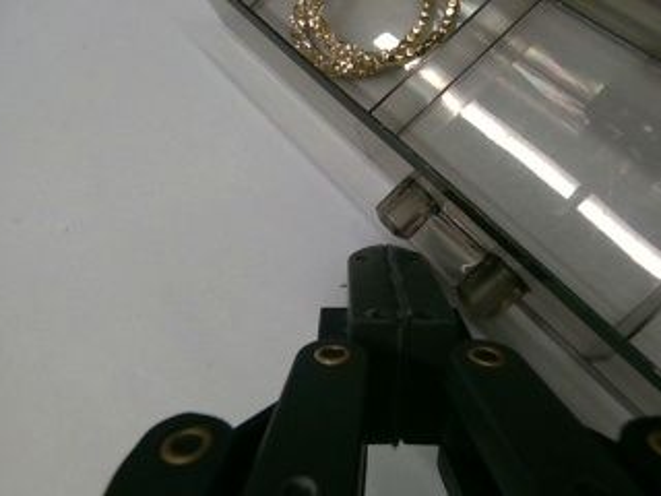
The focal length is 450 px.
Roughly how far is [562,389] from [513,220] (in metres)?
0.040

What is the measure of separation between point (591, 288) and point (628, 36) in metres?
0.067

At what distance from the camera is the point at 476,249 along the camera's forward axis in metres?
0.089

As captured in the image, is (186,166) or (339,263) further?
(186,166)

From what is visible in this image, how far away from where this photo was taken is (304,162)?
129 millimetres

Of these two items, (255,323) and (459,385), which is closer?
(459,385)

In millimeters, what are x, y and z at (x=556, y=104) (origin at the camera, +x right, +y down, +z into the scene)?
(58, -37, 113)

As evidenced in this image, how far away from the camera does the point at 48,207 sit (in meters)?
0.152

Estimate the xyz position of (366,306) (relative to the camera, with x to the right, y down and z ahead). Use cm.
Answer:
(0.6, 1.0, 7.5)

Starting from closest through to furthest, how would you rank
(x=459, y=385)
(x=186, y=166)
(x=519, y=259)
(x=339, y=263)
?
1. (x=459, y=385)
2. (x=519, y=259)
3. (x=339, y=263)
4. (x=186, y=166)

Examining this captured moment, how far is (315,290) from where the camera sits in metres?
0.117

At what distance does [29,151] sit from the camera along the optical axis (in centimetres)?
16.2

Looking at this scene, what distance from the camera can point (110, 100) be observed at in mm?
159

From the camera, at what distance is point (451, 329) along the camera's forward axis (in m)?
0.070

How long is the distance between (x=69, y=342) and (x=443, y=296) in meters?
0.113

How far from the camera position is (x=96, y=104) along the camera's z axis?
0.160 m

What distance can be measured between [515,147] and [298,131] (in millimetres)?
60

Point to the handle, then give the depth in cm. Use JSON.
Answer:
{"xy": [449, 249], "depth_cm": 8.8}
